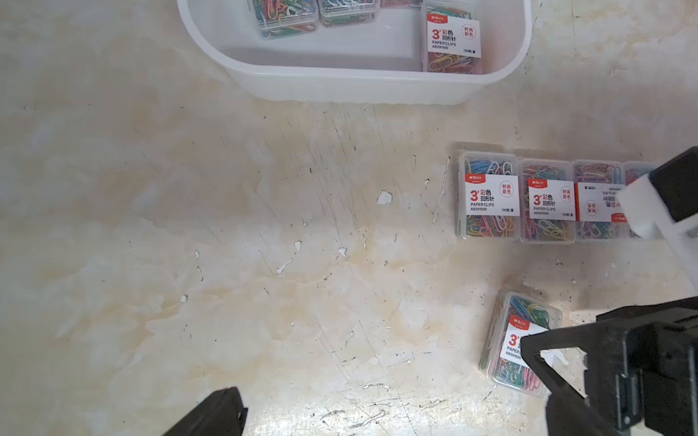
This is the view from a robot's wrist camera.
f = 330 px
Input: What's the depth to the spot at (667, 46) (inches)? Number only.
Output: 13
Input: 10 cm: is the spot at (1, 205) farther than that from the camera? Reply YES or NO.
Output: YES.
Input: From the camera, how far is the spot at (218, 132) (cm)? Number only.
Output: 27
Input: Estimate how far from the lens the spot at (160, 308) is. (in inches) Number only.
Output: 10
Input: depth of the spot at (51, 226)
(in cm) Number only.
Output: 26
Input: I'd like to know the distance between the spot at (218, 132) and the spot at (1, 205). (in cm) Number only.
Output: 15
